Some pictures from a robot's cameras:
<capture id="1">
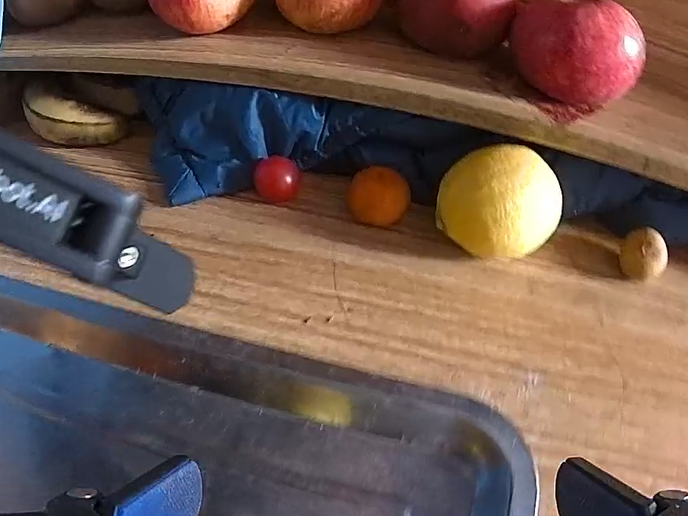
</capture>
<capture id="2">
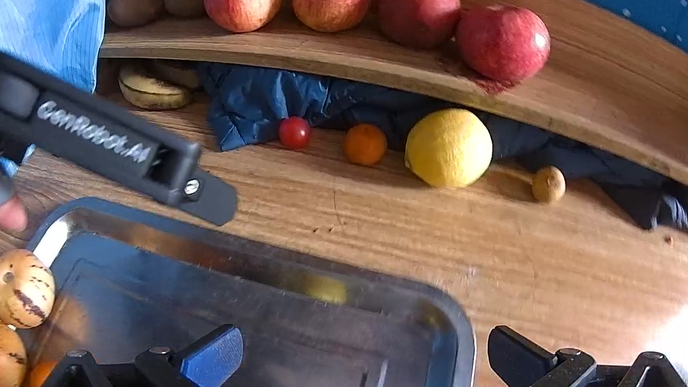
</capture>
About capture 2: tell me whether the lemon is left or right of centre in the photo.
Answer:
right
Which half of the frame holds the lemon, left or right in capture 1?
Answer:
right
